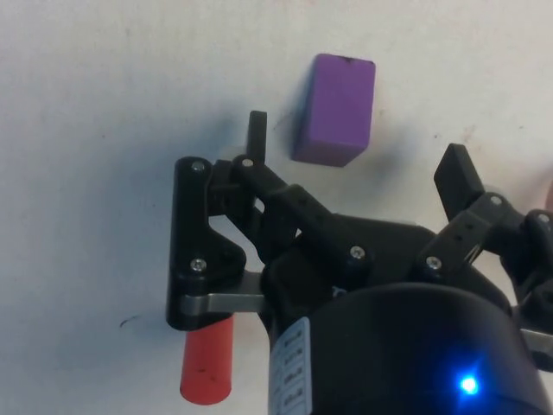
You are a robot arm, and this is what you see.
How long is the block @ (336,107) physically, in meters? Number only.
0.06

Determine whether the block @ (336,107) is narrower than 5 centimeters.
Yes.

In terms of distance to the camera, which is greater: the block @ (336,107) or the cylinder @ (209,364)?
cylinder

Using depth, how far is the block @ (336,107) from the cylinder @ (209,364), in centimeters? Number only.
16

